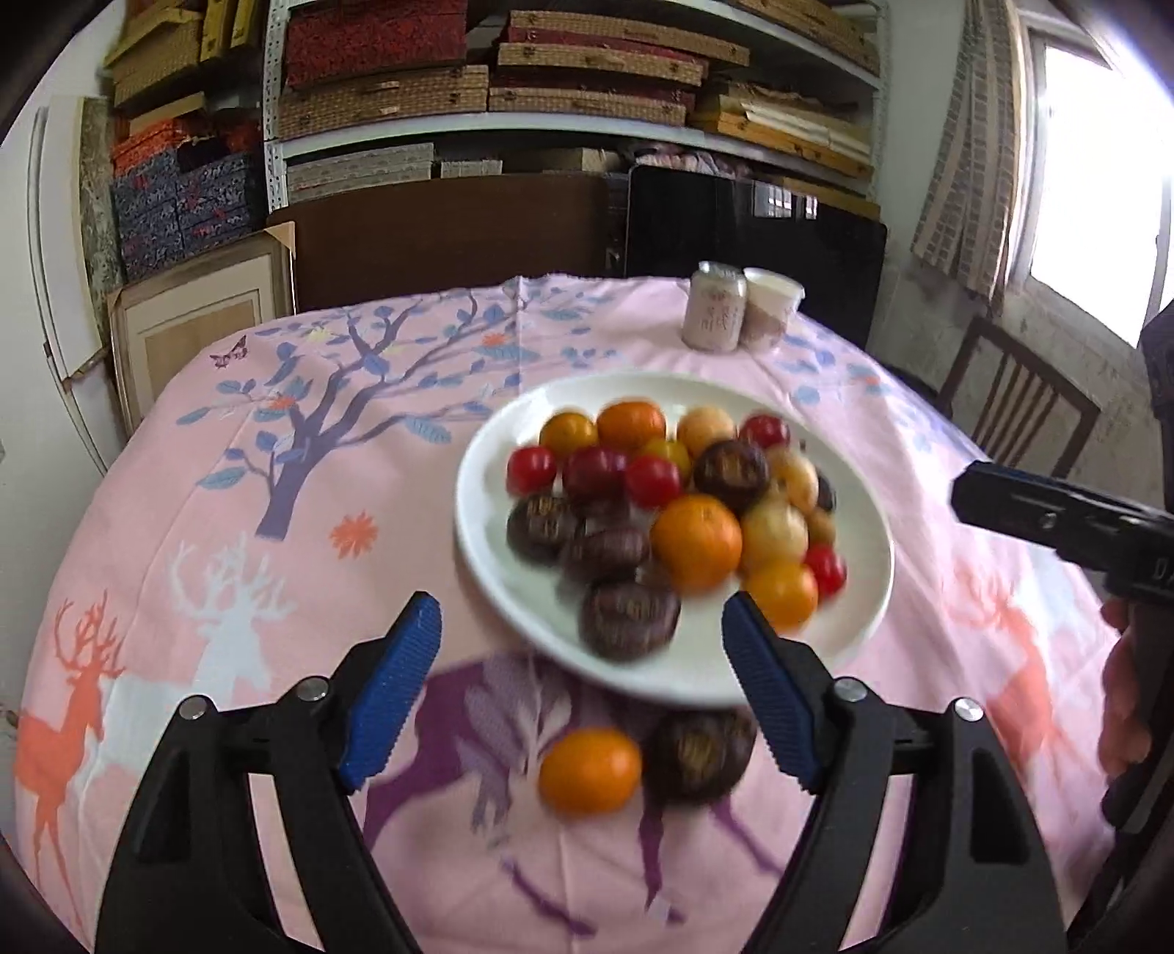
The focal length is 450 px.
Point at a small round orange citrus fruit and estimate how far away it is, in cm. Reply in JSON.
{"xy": [588, 773], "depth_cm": 13.4}
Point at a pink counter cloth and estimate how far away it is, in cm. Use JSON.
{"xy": [275, 511], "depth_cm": 24.8}
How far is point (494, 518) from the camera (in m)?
0.240
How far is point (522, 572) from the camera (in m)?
0.221
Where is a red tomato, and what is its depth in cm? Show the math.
Pixel: (654, 478)
Edge pixels: (625, 485), (680, 478)
Span in the image = √((680 − 625)² + (485 − 478)²) = 55 px
True span ≈ 2.8 cm
Distance = focal length × true span ÷ span in the image = 450 × 2.8 ÷ 55 = 22.9 cm
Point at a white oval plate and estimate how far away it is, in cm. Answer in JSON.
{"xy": [853, 621], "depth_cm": 19.1}
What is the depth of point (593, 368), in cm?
41.4
